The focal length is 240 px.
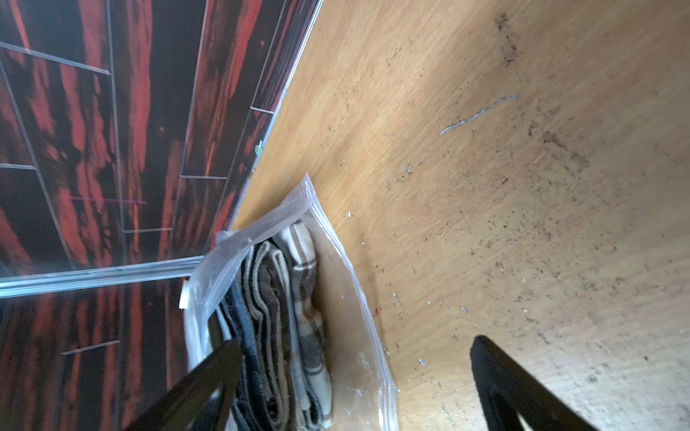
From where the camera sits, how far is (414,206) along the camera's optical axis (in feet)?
0.835

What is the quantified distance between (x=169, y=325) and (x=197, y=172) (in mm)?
547

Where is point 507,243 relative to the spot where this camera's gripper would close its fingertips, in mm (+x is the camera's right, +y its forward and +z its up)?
(126, 95, 29)

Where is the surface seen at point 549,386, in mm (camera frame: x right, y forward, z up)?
(142, 169, -113)

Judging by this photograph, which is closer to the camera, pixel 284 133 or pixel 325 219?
pixel 325 219

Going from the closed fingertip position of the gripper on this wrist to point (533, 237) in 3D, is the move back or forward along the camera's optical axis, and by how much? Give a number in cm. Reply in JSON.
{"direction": "forward", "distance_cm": 8.2}

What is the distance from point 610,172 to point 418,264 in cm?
15.3

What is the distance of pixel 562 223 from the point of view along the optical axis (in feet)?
0.542

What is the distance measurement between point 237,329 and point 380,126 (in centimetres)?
30.0

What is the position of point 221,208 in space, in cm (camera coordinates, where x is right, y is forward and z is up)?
(-39.8, 76.7, 1.8)

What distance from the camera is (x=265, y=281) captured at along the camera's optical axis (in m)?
0.338

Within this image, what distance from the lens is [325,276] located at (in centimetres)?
37.4

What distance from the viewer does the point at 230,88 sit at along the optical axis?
49.8 cm

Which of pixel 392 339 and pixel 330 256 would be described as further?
pixel 330 256

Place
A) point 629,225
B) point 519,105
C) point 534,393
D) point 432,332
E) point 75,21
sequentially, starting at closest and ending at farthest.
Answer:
point 534,393 → point 629,225 → point 519,105 → point 432,332 → point 75,21

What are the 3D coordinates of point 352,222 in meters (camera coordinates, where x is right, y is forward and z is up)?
(0.008, 0.329, -0.011)

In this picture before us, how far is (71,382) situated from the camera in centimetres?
64.9

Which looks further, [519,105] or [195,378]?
[519,105]

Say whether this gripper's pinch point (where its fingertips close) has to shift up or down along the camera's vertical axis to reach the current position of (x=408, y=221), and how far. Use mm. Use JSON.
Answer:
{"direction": "up", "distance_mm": 43}

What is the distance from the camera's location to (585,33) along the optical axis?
0.158 meters

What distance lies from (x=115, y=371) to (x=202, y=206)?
0.510 m

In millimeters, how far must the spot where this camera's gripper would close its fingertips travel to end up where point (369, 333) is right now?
224

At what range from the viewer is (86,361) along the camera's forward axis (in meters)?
0.684

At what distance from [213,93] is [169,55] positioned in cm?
8.8

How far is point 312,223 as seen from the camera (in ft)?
1.315

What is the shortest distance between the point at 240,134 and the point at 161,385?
0.756 m

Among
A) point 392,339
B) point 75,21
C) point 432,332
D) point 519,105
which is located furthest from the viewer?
point 75,21
